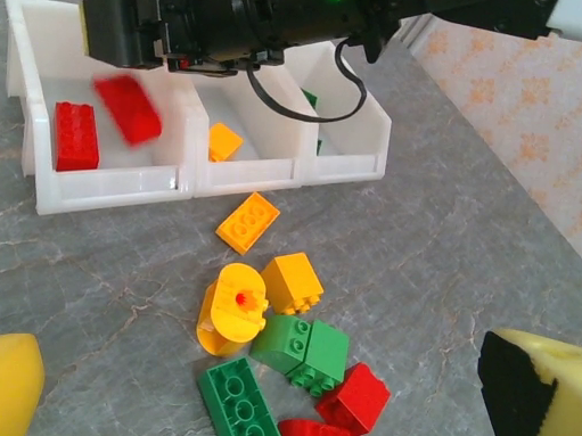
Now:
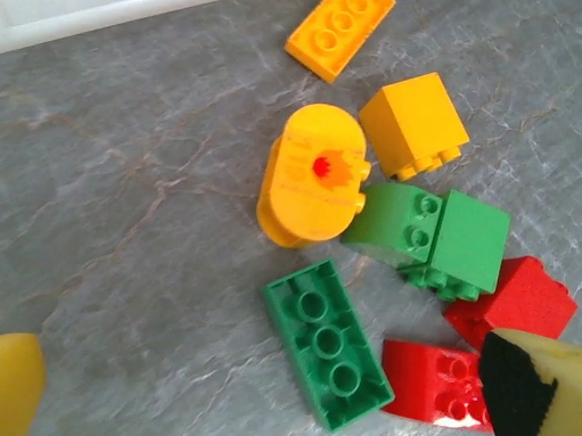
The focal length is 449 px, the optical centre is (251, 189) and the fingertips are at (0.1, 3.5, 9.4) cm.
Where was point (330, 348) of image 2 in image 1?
[245, 416]
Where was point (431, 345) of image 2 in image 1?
[308, 419]
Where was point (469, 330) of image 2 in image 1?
[330, 415]
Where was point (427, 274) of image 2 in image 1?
[303, 371]
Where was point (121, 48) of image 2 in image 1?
[113, 221]
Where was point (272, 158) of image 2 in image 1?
[208, 295]
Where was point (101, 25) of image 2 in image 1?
[106, 206]
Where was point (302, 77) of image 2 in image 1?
[225, 250]
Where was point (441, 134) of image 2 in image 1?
[308, 286]
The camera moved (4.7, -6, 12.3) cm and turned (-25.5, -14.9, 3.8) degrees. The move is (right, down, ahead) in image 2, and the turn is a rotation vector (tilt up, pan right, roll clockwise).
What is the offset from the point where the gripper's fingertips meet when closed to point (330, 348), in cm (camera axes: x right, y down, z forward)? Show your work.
In image 1: (245, 416)
Lens distortion: small
With the camera's turn undone = (245, 416) rotated by (25.5, 14.9, -3.8) degrees = (368, 198)
Disparity in y = 198 − 348 = -150 px
Pixels from centre = 198 − 189 = 9 px
Depth = (focal length × move down − pixels from centre × move ahead) ÷ disparity = (449 × (-6) − 9 × 12.3) ÷ (-150) = (-2694 − 110.7) ÷ (-150) = -2804.7 ÷ (-150) = 18.7 cm
Right of the camera = (x − centre x) × depth ÷ focal length = (330 − 251) × 18.7 ÷ 449 = 3.3 cm
Down from the camera = (y − centre y) × depth ÷ focal length = (348 − 189) × 18.7 ÷ 449 = 6.6 cm
From the fingertips = (right, down, depth) − fingertips = (3.3, 6.6, 18.7) − (0.1, 3.5, 9.4) = (3.2, 3.1, 9.3) cm
Would the fingertips close on that exact spot? no
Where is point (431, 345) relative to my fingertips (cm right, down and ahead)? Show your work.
In image 1: (308, 419)
Lens distortion: small
With the camera's turn undone = (308, 419) rotated by (25.5, 14.9, -3.8) degrees = (430, 201)
Disparity in y = 201 − 345 = -144 px
Pixels from centre = 201 − 189 = 12 px
Depth = (focal length × move down − pixels from centre × move ahead) ÷ disparity = (449 × (-6) − 12 × 12.3) ÷ (-144) = (-2694 − 147.6) ÷ (-144) = -2841.6 ÷ (-144) = 19.7 cm
Right of the camera = (x − centre x) × depth ÷ focal length = (431 − 251) × 19.7 ÷ 449 = 7.9 cm
Down from the camera = (y − centre y) × depth ÷ focal length = (345 − 189) × 19.7 ÷ 449 = 6.8 cm
From the fingertips = (right, down, depth) − fingertips = (7.9, 6.8, 19.7) − (0.1, 3.5, 9.4) = (7.8, 3.3, 10.3) cm
Would the fingertips close on that exact spot? no
